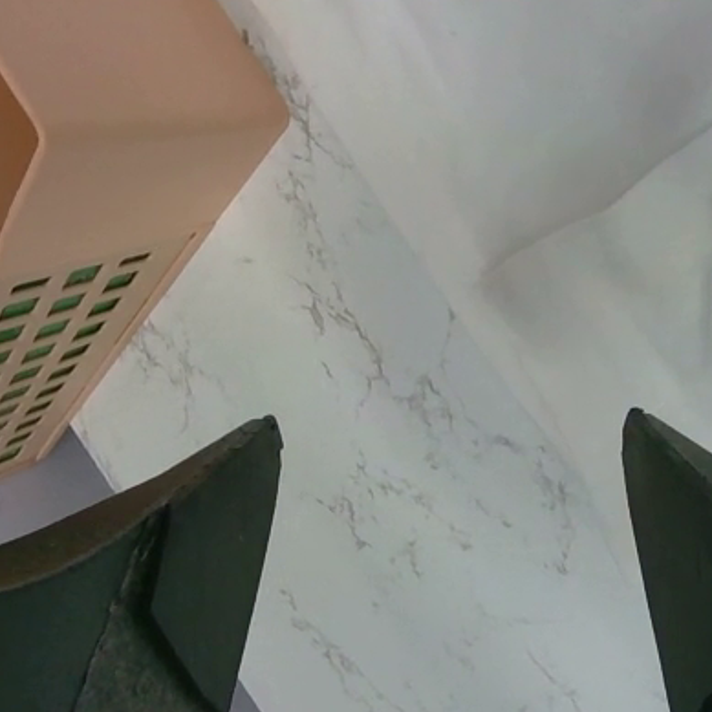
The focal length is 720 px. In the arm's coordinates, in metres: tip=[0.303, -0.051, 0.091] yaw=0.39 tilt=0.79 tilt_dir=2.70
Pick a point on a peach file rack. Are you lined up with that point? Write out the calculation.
Peach file rack: pixel (83, 105)
Spot straight below the gripper: (603, 332)
Gap right in the image ≈ -0.123 m
Gap up in the image ≈ 0.066 m
Image right, in the arm's axes = (cos(yaw), sin(yaw)) = (cos(0.39), sin(0.39)) = (0.925, 0.380)
Image up, in the arm's axes = (-sin(yaw), cos(yaw)) = (-0.380, 0.925)
Move = gap right * image right + gap up * image up = -0.123 * (0.925, 0.380) + 0.066 * (-0.380, 0.925) = (-0.139, 0.014) m
Goal = tip + move = (0.303, -0.051) + (-0.139, 0.014) = (0.164, -0.037) m
Distance to move = sqrt((-0.139)^2 + 0.014^2) = 0.140 m
Lined up (within 0.02 m)? 0.140 >= 0.02, so no
